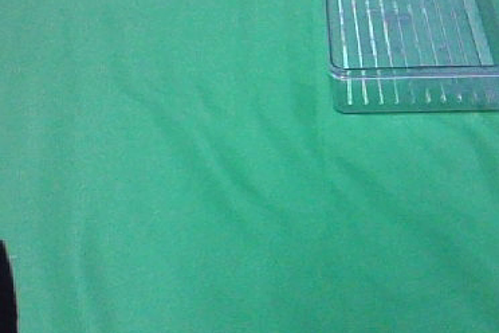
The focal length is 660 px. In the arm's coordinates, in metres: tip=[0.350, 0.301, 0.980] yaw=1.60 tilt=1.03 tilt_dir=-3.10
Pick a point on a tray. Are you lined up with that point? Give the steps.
Tray: pixel (420, 3)
Where the gripper would land if it went straight down: below the picture
Offset right in the picture ≈ 0.117 m
Offset up in the picture ≈ 0.345 m
Picture right, in the arm's axes = (cos(yaw), sin(yaw)) = (cos(1.60), sin(1.60)) = (-0.029, 1.000)
Picture up, in the arm's axes = (-sin(yaw), cos(yaw)) = (-1.000, -0.029)
Move = offset right * picture right + offset up * picture up = 0.117 * (-0.029, 1.000) + 0.345 * (-1.000, -0.029) = (-0.348, 0.107) m
New position = tip + move = (0.350, 0.301) + (-0.348, 0.107) = (0.002, 0.408) m
Distance to move = sqrt((-0.348)^2 + 0.107^2) = 0.364 m
Lined up (within 0.02 m)? 0.364 >= 0.02, so no
